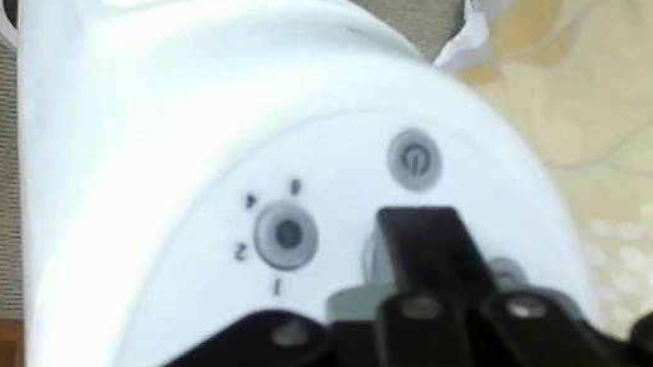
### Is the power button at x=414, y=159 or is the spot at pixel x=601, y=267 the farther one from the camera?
The spot at pixel x=601, y=267 is the more distant one.

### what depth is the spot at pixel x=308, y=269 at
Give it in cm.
Depth: 17.3 cm.

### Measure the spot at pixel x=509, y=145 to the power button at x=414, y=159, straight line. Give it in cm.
About 2.4 cm.

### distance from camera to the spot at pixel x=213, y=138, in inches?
I'd estimate 6.7 in.

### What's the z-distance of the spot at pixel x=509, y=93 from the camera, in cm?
I'd estimate 62.5 cm.

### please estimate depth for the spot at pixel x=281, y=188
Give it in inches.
It's 6.7 in away.

